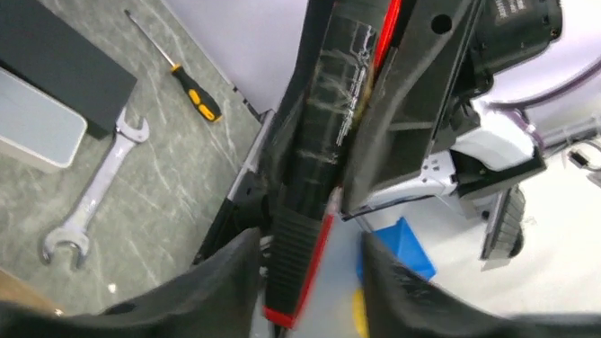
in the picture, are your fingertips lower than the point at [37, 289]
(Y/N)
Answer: N
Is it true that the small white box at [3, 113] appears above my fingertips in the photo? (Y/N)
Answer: Y
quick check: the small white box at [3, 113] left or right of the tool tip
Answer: left
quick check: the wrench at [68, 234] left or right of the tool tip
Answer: left
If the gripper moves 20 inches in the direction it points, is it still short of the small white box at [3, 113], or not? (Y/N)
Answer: N
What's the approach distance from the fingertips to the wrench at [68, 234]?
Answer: about 13.1 centimetres
